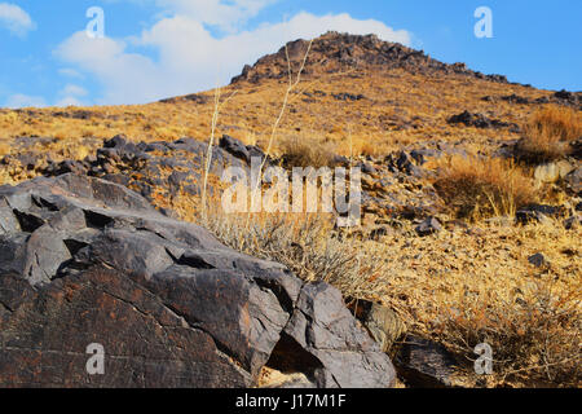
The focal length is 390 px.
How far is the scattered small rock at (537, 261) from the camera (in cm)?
405.9
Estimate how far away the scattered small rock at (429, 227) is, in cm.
514.1
